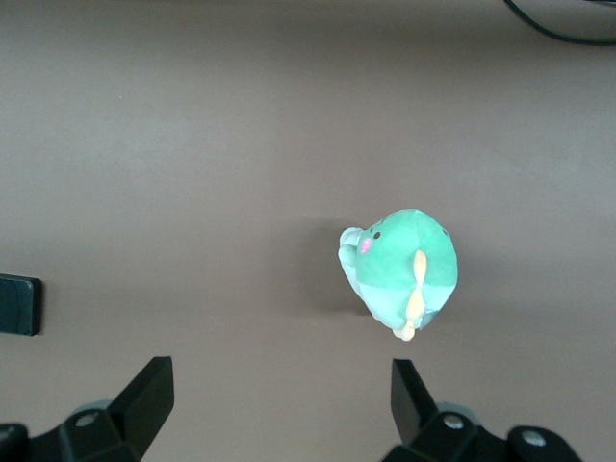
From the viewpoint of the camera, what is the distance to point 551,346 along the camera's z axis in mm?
541

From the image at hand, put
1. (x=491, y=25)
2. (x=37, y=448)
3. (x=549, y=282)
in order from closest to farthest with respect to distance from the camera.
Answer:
(x=37, y=448), (x=491, y=25), (x=549, y=282)

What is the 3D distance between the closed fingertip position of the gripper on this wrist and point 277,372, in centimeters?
41.9

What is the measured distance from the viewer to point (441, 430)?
0.332ft

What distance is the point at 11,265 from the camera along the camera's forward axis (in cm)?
54.2

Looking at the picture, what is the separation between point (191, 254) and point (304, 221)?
6.70 inches

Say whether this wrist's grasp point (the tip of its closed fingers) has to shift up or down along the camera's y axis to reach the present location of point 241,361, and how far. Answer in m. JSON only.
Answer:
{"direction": "down", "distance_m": 0.132}

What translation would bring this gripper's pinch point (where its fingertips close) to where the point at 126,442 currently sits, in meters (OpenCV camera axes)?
(-0.046, 0.005, -0.050)

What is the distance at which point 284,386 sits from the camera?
556 mm

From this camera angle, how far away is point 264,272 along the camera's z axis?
1.761 ft

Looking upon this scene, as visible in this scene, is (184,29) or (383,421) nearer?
(184,29)

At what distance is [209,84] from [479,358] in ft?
1.81

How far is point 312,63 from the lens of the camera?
503mm

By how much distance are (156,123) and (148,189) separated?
9.2cm

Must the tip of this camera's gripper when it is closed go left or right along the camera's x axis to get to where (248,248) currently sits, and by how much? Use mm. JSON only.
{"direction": "left", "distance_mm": 77}

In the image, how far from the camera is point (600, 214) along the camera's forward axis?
0.52 meters

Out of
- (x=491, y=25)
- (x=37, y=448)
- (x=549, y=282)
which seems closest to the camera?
(x=37, y=448)

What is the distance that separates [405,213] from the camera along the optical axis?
1.241 ft

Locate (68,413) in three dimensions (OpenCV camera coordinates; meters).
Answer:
(-0.372, 0.279, 0.568)

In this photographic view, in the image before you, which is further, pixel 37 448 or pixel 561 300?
pixel 561 300

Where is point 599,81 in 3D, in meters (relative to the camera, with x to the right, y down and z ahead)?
(0.390, -0.204, 0.499)

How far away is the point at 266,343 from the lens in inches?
21.61

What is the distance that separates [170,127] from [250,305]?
27.5cm

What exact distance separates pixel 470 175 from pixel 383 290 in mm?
253

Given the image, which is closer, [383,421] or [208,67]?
[208,67]

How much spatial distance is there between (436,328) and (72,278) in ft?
1.77

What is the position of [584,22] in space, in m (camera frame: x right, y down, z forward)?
(0.364, -0.279, 0.491)
